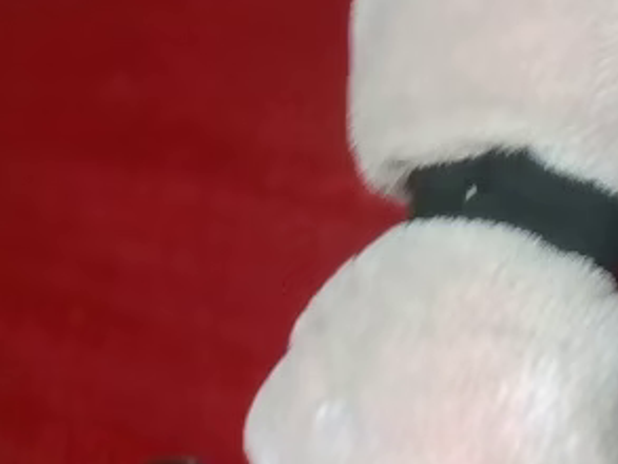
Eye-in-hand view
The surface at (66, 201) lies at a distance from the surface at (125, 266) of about 29 millimetres.
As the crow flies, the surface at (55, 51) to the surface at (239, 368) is 122 millimetres.
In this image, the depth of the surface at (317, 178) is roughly 382 millimetres.
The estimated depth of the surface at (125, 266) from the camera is 378 millimetres.
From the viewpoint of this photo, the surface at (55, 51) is 408 millimetres away.
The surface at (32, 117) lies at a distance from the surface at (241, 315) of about 95 millimetres.
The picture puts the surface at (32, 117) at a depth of 400 millimetres.
